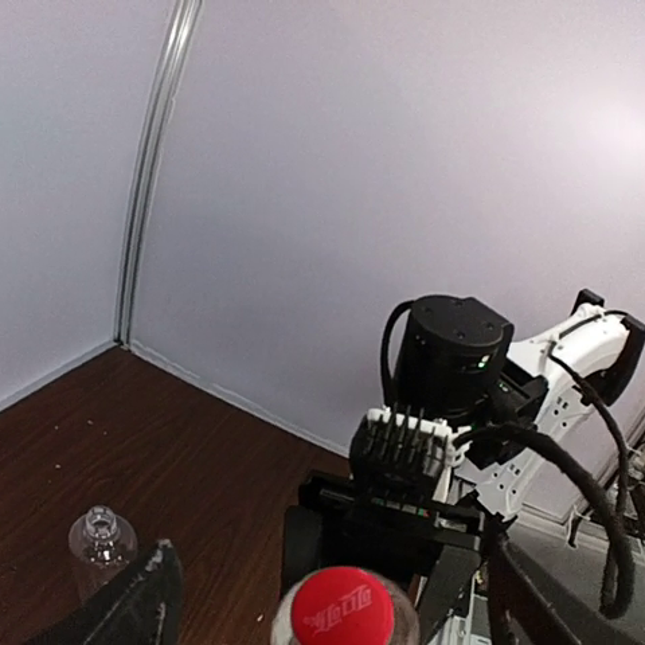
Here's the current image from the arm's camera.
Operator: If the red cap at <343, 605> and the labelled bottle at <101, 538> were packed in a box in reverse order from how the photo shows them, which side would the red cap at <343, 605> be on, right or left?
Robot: left
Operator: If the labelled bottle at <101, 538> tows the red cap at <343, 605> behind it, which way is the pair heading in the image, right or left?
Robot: left
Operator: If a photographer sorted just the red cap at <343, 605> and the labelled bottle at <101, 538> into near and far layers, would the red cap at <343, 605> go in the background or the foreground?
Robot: the foreground
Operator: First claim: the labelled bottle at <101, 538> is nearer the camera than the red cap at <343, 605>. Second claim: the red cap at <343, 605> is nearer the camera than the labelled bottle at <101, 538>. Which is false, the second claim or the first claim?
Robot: the first claim
